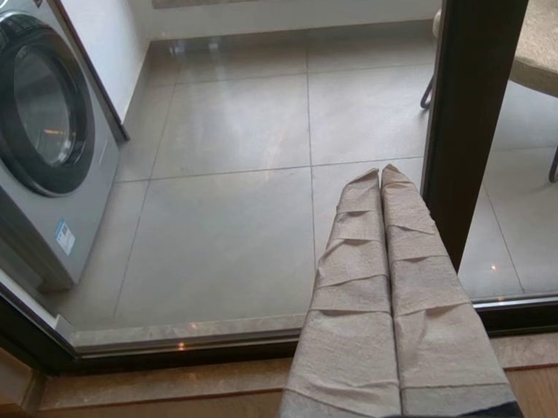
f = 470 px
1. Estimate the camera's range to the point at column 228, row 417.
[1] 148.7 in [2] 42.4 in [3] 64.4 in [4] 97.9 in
2
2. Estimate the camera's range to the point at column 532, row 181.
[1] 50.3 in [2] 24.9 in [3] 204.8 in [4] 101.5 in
1
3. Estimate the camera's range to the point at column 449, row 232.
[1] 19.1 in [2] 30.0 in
2
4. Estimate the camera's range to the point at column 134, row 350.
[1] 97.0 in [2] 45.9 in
2
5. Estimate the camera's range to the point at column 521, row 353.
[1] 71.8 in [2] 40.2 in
2
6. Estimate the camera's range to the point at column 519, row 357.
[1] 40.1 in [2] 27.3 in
1
